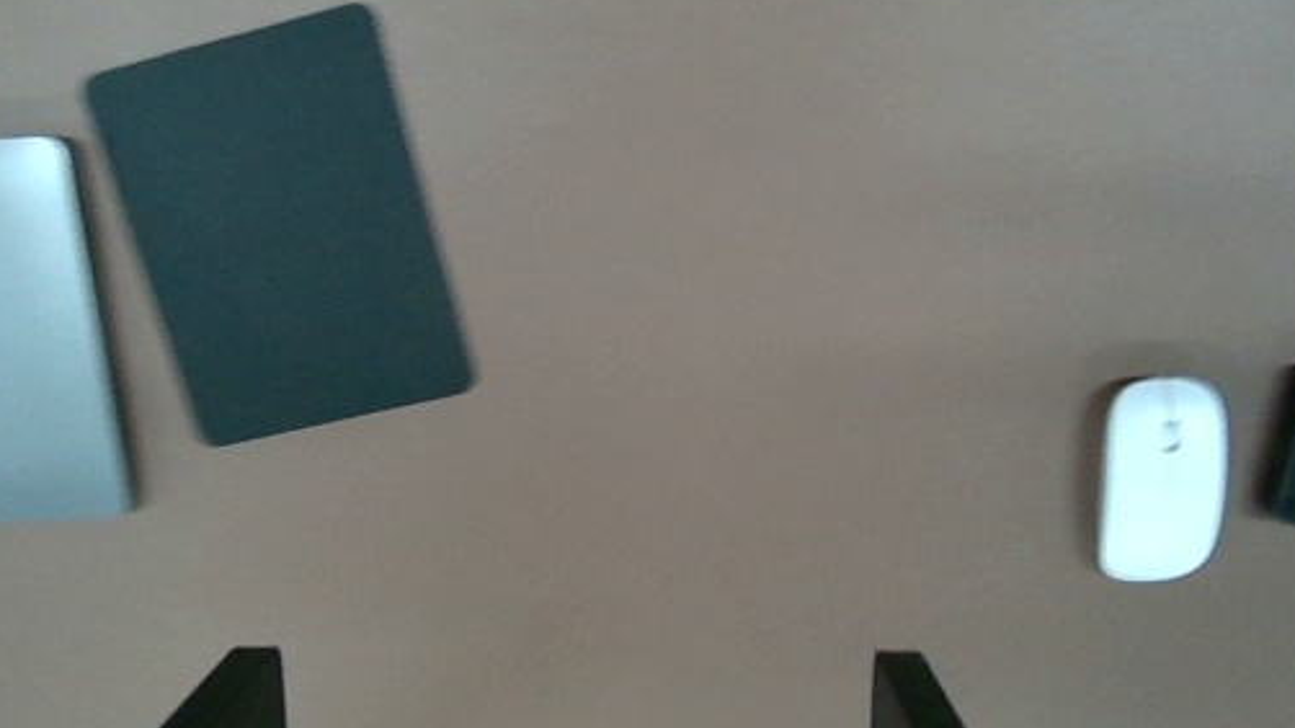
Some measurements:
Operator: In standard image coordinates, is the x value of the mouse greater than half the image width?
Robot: Yes
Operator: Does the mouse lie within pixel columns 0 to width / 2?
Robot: No
